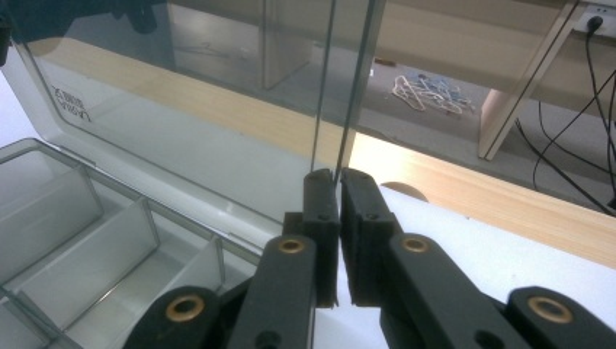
In this image, the depth of the spot at (416, 149) is roughly one hundred fifty-four centimetres.
Depth comparison of the spot at (596, 151) and the spot at (189, 237): the farther is the spot at (596, 151).
Of the two, the spot at (532, 73) and the spot at (597, 119), the farther is the spot at (597, 119).
The real-world distance between the spot at (565, 262) and the spot at (189, 237) is approximately twenty-five centimetres.
A string stretched from the spot at (532, 73) to the spot at (416, 149) would measure fifty-four centimetres.
The spot at (451, 58) lies at roughly one hundred thirty-five centimetres from the camera.
